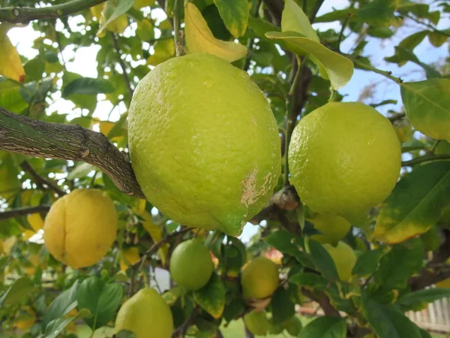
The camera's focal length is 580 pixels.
### Quick one: depth of the spot at (214,111)?
0.299 m

### Is the lemon at (203,142) in excess of 0.2 m from the lens?
Yes

### How far back from the lens is the green leaf at (319,57)?
0.312 m

### Which is more close to camera, the spot at (141,162) or the spot at (427,217)?
The spot at (141,162)

### Tell me the distance between the green leaf at (319,57) and the spot at (427,217).
0.159 m

